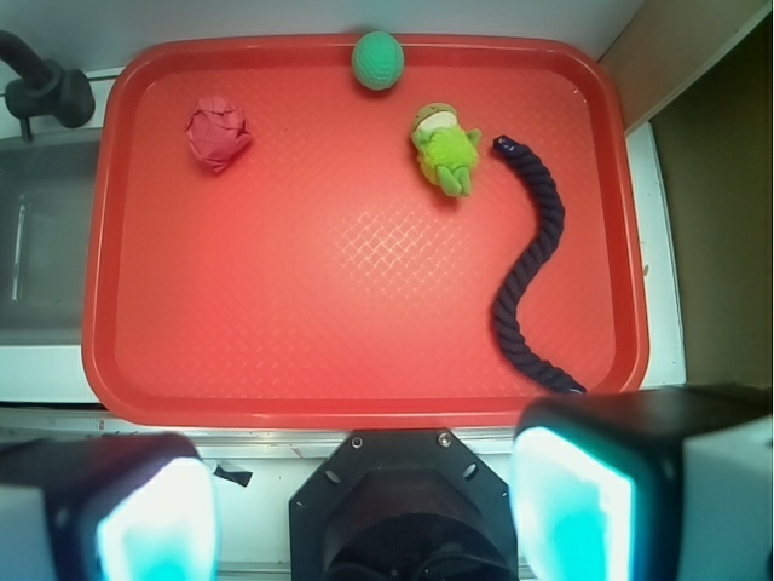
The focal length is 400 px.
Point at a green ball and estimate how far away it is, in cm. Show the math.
Pixel: (377, 58)
Edge pixels: (378, 32), (378, 90)
Apparent size = 90 − 32 = 58 px
Physical size ≈ 4.3 cm
Distance = focal length × physical size / apparent size = 400 × 4.3 / 58 = 29.7 cm
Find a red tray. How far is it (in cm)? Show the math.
Pixel: (304, 406)
Edge pixels: (91, 233), (636, 233)
Apparent size = 636 − 91 = 545 px
Physical size ≈ 41.2 cm
Distance = focal length × physical size / apparent size = 400 × 41.2 / 545 = 30.2 cm
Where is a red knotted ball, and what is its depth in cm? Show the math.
Pixel: (215, 132)
Edge pixels: (193, 155), (236, 108)
Apparent size = √((236 − 193)² + (155 − 108)²) = 64 px
Physical size ≈ 4.6 cm
Distance = focal length × physical size / apparent size = 400 × 4.6 / 64 = 28.7 cm
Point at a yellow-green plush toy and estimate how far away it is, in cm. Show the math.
Pixel: (446, 150)
Edge pixels: (435, 185), (454, 109)
Apparent size = √((454 − 435)² + (185 − 109)²) = 78 px
Physical size ≈ 5.7 cm
Distance = focal length × physical size / apparent size = 400 × 5.7 / 78 = 29.2 cm
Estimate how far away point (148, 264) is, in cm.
29.8
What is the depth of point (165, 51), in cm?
30.5
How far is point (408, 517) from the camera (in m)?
0.20
